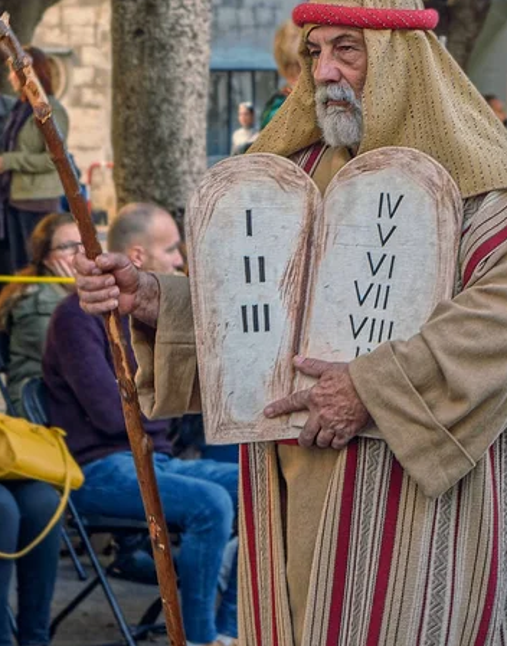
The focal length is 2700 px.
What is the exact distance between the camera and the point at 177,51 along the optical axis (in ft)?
45.2

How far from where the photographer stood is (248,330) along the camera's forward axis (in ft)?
17.1

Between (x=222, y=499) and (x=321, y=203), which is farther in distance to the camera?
(x=222, y=499)

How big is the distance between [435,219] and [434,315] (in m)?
0.19

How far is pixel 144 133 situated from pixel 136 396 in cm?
851

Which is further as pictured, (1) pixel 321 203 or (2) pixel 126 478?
(2) pixel 126 478

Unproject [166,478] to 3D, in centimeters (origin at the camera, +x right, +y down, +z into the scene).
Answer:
(-28, 50, 862)

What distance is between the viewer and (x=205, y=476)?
8814 mm

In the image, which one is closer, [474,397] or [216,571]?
[474,397]

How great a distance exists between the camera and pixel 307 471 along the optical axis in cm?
527

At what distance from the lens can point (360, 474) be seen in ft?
16.9

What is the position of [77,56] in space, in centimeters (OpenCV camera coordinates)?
(-262, -395, 4008)

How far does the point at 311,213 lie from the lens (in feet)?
17.1

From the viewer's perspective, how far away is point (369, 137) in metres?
5.24

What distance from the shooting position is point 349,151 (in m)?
5.45

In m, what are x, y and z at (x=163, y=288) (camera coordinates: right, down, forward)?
(-0.18, -0.07, 5.54)

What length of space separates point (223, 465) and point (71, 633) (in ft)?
2.72

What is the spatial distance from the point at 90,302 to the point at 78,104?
34.8 m

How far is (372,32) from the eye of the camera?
5261mm

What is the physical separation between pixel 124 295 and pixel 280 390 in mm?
454

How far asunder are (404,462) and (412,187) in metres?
0.53
